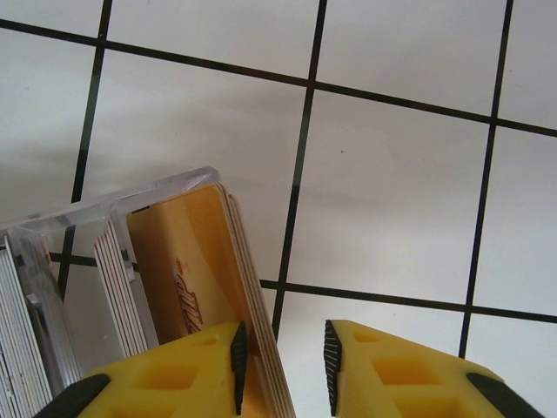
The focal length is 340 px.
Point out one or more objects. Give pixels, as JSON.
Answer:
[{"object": "tan-orange cards", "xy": [184, 260]}]

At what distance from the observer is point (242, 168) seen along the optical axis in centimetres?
16.5

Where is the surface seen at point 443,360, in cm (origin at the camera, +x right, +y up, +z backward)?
(3.3, -2.9, -6.7)

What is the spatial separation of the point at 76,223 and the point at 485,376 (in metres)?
0.161

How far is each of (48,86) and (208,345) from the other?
0.146m

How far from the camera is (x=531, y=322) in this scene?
0.184 metres

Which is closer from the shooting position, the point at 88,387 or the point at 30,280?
the point at 88,387

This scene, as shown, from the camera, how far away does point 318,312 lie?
169 mm

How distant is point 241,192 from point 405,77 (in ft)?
0.336

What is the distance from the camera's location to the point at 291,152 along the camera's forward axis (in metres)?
0.168

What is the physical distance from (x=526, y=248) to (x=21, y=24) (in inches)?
10.67

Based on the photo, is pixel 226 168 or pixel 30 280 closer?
pixel 30 280

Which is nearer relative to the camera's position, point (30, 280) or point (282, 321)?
point (30, 280)

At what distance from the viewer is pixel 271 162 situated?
16.7 cm

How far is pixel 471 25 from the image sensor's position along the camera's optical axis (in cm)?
17.9

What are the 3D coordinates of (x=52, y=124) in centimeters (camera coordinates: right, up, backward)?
(-10.2, 4.0, -15.5)

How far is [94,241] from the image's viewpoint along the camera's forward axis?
15.6 centimetres

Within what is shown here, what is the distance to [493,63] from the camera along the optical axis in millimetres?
181
